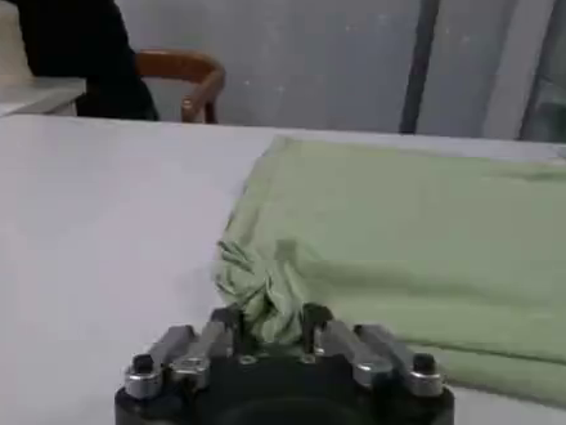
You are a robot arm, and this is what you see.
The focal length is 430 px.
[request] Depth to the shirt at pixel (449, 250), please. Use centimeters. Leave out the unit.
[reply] 28.5
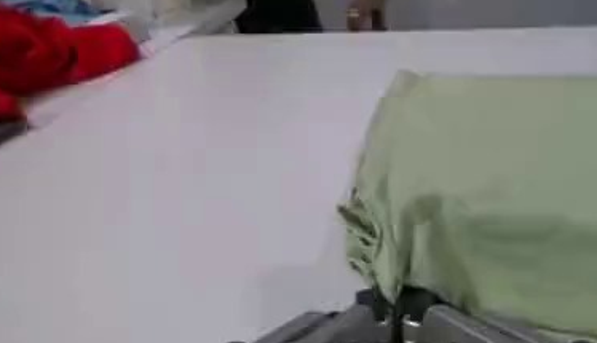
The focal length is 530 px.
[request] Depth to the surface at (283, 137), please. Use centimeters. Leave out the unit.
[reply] 42.5
